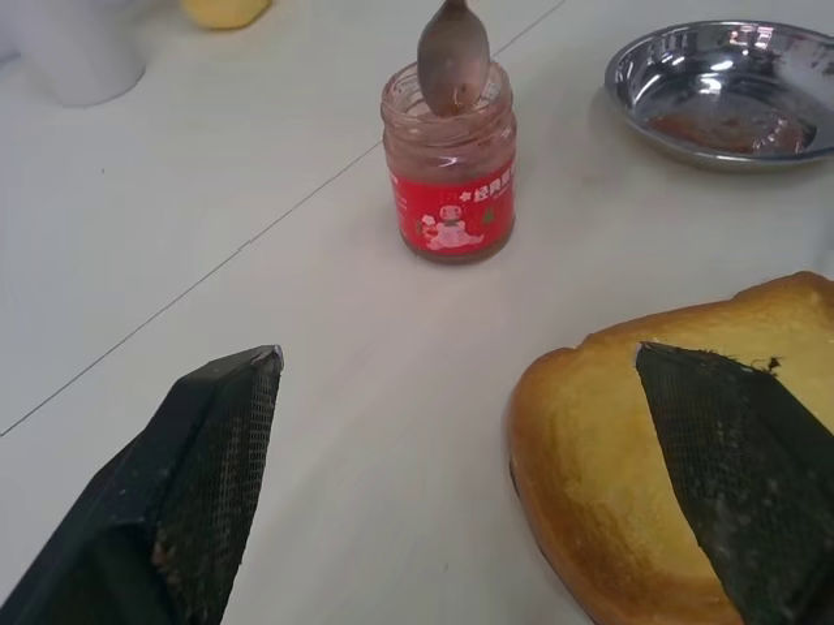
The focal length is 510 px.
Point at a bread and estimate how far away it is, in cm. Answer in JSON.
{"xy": [606, 520], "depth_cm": 15.3}
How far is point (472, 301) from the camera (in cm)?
23.5
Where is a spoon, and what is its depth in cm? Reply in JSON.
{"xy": [452, 48], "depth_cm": 18.4}
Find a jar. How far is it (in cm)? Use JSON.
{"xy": [450, 163], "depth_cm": 19.9}
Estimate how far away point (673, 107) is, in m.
0.305
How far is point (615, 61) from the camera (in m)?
0.308
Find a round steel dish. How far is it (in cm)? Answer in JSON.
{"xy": [722, 94], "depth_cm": 30.4}
